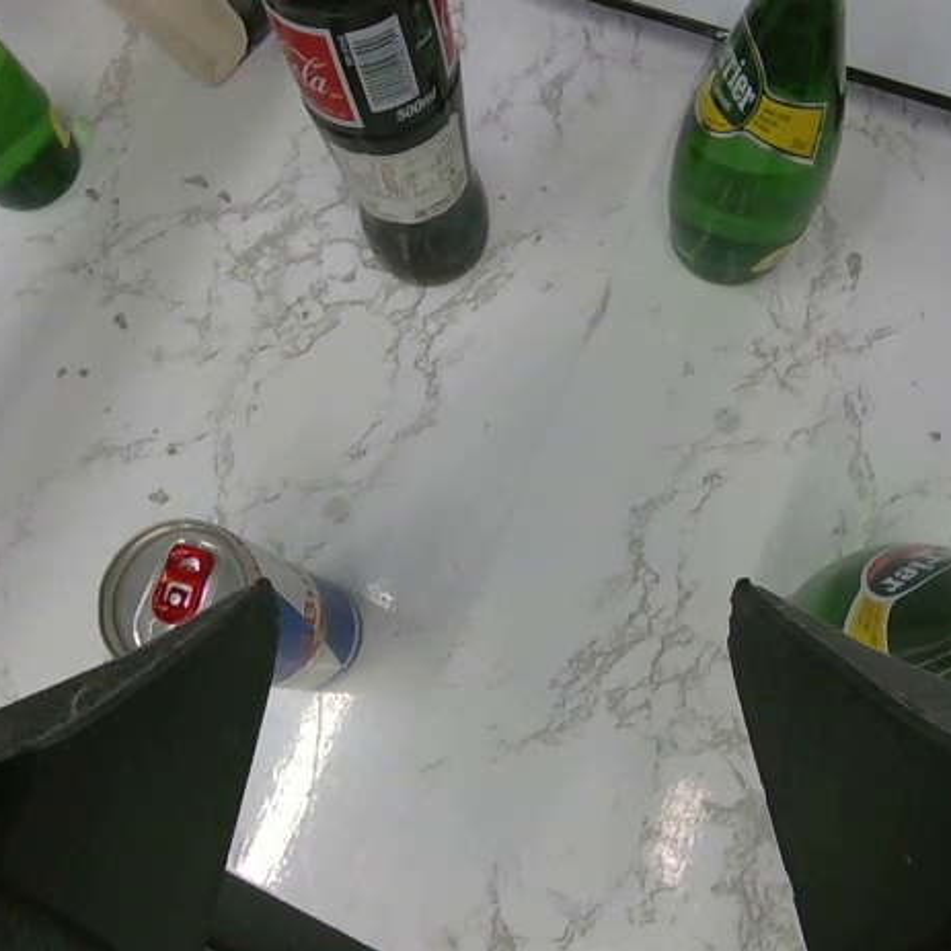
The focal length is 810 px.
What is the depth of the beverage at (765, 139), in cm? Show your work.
Physical span ≈ 6.1 cm
Opposite edges: (683, 124), (835, 152)
Apparent span = sqrt((835 - 683)^2 + (152 - 124)^2) = 155 px
Distance = focal length * physical span / apparent span = 810 * 6.1 / 155 = 31.9 cm
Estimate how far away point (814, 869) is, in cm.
10.7
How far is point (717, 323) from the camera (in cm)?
40.1
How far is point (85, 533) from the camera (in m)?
0.402
